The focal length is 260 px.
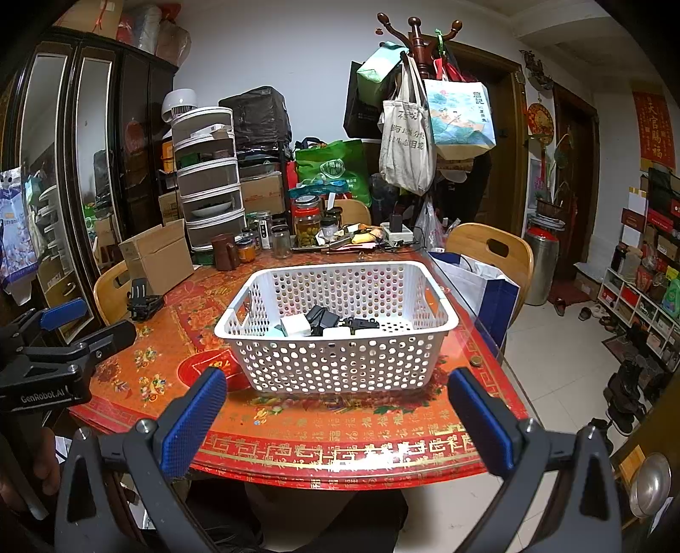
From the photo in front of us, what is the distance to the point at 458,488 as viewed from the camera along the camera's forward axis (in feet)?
2.334

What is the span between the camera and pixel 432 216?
106.4 cm

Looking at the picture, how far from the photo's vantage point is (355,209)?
4.337ft

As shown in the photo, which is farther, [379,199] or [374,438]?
[379,199]

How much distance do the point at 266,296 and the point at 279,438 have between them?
0.260 metres

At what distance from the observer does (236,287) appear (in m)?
0.711

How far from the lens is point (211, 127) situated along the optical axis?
682 millimetres

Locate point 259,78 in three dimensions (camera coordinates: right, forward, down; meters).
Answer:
(-0.509, 1.214, -1.387)

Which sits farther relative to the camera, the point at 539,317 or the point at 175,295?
the point at 539,317

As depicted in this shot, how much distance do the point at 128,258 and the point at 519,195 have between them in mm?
2650

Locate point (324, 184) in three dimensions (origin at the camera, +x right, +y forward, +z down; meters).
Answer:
(-0.072, 1.310, -0.570)

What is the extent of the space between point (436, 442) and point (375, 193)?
53.28 inches

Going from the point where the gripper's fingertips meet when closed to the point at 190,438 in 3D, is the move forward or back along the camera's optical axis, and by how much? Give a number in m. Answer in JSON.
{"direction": "back", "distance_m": 0.057}

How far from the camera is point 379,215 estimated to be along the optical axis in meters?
1.429

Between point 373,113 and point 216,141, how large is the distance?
0.722 metres

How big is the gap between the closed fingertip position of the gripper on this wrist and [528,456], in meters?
0.098

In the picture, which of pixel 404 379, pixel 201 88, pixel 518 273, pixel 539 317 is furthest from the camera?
pixel 539 317

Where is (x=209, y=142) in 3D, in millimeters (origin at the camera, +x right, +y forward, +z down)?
(-461, 742, -536)

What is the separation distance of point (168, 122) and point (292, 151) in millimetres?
832

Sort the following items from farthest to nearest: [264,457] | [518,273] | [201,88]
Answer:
[201,88]
[518,273]
[264,457]

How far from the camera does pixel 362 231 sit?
97.7cm

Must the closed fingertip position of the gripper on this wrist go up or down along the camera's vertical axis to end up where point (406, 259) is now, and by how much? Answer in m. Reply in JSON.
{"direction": "up", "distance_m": 0.141}

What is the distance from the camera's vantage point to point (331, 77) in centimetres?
127.9

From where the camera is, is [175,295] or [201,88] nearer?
[175,295]

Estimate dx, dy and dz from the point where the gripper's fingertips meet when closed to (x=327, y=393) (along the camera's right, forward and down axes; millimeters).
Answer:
(-16, 241, 116)

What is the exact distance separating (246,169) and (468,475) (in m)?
1.399

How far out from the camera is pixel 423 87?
2.586ft
